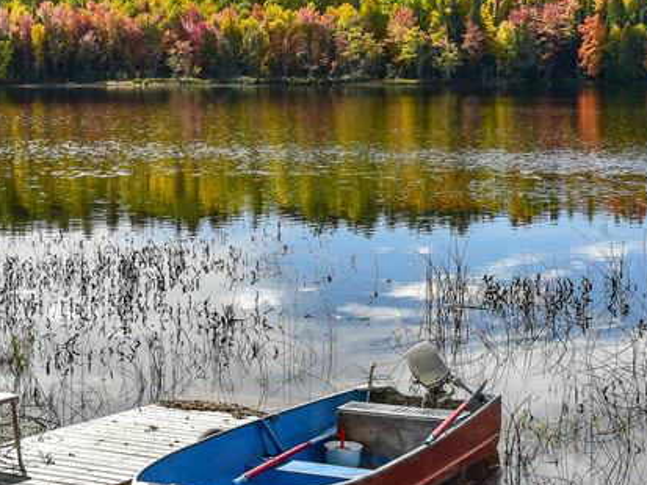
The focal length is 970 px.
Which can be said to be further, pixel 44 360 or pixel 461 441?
pixel 44 360

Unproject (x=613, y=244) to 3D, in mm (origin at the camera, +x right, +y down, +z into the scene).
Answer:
(7500, 20, 25430)

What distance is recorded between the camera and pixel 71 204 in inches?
1214

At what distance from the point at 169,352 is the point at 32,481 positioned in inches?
249

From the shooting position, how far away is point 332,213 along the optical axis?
29.6 meters

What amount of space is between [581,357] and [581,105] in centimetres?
6518

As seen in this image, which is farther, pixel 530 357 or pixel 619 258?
pixel 619 258

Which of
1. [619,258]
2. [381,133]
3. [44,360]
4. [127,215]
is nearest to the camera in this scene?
[44,360]

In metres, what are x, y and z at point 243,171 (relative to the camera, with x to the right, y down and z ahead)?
(-3.23, -2.90, 38.80)

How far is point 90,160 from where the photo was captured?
42.5 m

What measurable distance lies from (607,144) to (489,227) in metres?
23.5

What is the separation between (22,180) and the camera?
36213mm

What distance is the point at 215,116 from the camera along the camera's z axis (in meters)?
67.9

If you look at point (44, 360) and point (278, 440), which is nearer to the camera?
point (278, 440)

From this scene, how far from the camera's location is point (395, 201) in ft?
104

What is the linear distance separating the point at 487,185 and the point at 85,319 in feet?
65.9

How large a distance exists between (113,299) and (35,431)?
648cm

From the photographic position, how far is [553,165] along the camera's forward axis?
41.0 meters

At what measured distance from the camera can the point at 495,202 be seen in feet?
104

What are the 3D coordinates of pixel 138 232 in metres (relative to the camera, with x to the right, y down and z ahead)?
(-5.06, -0.31, 26.46)

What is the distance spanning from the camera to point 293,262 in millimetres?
23547

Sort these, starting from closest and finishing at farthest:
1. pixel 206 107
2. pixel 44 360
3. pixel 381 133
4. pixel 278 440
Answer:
pixel 278 440, pixel 44 360, pixel 381 133, pixel 206 107

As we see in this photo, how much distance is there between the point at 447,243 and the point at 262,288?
6625mm
